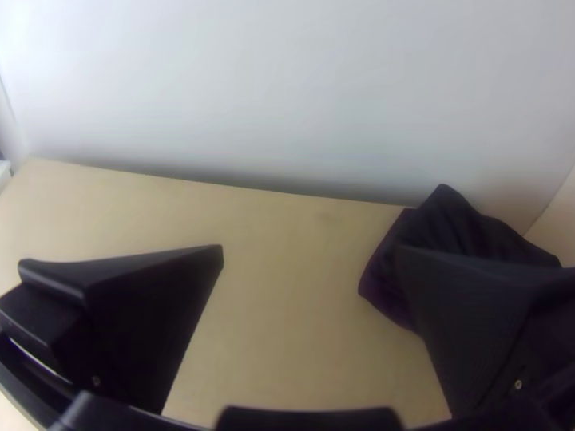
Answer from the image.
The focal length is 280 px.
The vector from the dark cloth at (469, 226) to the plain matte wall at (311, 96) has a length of 32.1 centimetres.
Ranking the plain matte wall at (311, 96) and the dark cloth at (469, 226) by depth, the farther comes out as the plain matte wall.
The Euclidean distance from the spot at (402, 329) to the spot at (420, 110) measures 35.2 centimetres.
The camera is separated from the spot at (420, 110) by 40.7 centimetres.
